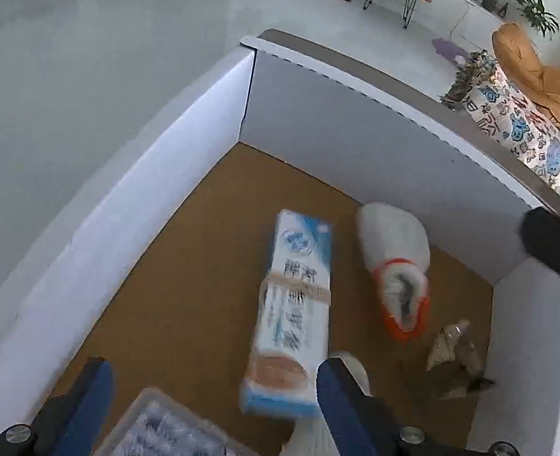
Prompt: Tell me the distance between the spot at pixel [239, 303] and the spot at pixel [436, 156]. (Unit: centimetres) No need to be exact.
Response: 18 centimetres.

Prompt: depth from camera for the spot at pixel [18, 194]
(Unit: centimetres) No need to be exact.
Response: 36 centimetres.

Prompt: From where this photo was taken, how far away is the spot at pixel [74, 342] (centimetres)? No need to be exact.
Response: 18 centimetres.

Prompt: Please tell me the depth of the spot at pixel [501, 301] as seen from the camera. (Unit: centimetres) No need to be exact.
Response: 28 centimetres.

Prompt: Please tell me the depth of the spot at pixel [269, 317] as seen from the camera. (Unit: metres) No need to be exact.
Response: 0.20 metres.

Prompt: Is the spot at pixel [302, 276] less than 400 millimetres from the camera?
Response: Yes.

